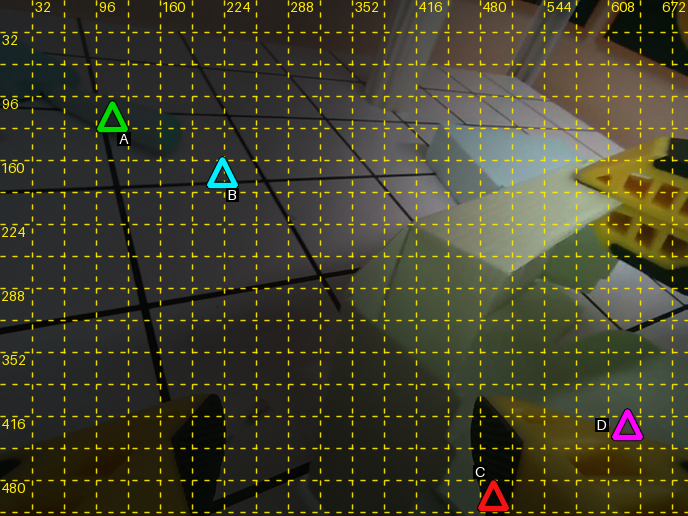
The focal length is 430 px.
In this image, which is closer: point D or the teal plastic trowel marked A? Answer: point D
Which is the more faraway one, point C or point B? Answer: point B
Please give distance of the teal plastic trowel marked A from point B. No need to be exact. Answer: 80 mm
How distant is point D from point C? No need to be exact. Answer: 207 mm
